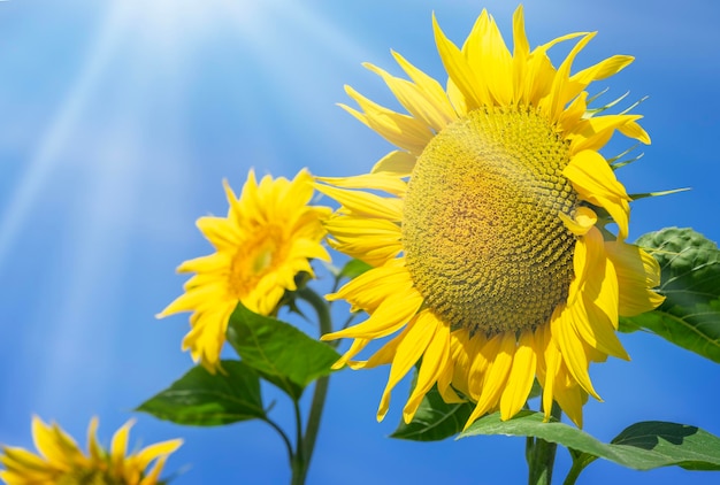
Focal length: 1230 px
Input: would the yellow flower located at (490,228) be more than 20 centimetres across
Output: Yes
Input: what depth is the green leaf located at (209,397) at
Output: 117.6 centimetres
Input: Would the yellow petal located at (429,362) go between two walls 4 centimetres apart?
Output: Yes
Input: Would you say the florets on disc located at (490,221) is wider than 6 centimetres?
Output: Yes
